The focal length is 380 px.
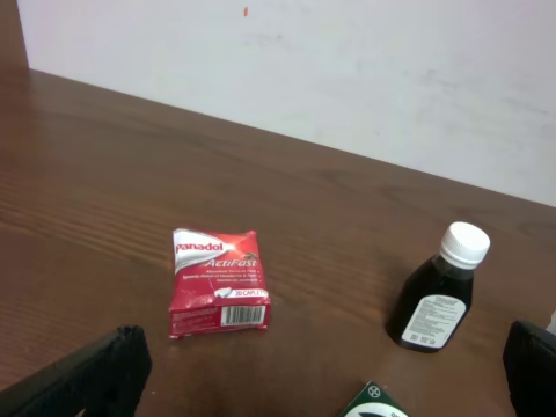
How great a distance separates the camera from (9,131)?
0.496m

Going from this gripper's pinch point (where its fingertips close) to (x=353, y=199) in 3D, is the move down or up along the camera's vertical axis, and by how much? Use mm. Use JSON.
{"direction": "up", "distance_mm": 45}

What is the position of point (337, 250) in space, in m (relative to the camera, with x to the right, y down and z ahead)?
(0.064, 0.044, 0.392)

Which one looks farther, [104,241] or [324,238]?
[324,238]

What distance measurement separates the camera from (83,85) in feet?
2.175

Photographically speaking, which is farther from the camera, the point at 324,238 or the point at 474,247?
the point at 324,238

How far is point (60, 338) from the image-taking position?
0.882ft

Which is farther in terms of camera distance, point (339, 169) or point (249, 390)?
point (339, 169)

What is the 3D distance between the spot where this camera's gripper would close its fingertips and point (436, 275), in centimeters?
19.7

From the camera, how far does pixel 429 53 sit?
19.78 inches

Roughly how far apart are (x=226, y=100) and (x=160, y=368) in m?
0.455

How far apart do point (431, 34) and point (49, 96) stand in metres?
0.565

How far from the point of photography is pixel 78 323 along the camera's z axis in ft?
0.918

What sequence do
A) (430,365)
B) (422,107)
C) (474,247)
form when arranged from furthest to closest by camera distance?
1. (422,107)
2. (430,365)
3. (474,247)

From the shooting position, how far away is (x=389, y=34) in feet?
1.655

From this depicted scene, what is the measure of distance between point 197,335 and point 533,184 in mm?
551

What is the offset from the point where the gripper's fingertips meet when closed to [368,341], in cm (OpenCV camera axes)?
(6.5, 7.4, 20.5)

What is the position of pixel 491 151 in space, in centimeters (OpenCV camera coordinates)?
(32.9, -8.8, 54.5)

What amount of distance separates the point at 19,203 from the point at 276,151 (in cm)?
31.6

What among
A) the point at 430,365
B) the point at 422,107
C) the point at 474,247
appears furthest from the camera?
the point at 422,107

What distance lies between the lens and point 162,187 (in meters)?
0.442

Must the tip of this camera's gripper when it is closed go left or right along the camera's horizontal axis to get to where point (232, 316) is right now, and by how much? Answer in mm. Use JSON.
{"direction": "left", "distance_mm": 42}

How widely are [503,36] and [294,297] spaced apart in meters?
0.440

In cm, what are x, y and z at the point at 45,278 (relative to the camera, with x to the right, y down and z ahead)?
(-17.8, 5.4, 31.0)

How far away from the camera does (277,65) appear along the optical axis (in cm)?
56.7

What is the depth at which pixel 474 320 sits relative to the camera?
1.096 ft

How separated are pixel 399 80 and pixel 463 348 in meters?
0.380
